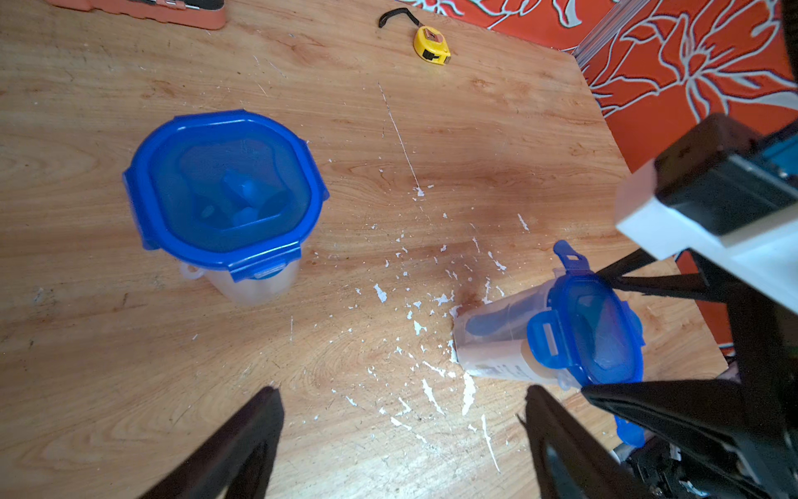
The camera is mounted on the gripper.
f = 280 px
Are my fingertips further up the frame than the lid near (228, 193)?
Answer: no
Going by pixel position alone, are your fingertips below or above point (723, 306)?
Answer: below
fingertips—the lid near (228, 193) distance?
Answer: ~12.3cm
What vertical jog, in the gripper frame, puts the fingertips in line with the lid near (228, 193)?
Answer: up 4.5cm
